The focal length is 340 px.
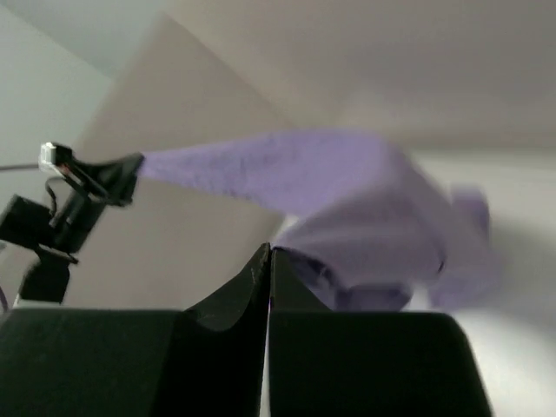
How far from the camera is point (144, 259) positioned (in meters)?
0.864

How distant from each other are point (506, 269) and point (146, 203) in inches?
29.75

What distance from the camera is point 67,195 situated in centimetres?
54.8

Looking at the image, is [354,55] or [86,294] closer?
[354,55]

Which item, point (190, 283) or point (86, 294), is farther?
point (190, 283)

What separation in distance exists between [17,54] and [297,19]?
1.618 meters

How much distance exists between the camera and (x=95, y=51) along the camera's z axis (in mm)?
1463

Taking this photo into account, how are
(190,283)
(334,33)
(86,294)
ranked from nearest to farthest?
(334,33) → (86,294) → (190,283)

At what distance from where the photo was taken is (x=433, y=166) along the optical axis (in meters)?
0.640

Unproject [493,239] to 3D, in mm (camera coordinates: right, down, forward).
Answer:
(313, 50, 510)

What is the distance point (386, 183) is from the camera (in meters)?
0.190

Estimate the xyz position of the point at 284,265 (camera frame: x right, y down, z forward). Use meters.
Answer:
(0.000, 0.020, 0.115)

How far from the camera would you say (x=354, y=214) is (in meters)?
0.191

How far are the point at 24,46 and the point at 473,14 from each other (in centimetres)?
188.9

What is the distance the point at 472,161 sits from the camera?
58.7cm

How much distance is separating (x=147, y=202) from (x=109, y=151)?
14.7cm

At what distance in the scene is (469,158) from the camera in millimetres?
593

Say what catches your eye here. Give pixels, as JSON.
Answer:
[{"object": "blurred shirt", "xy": [347, 200]}]
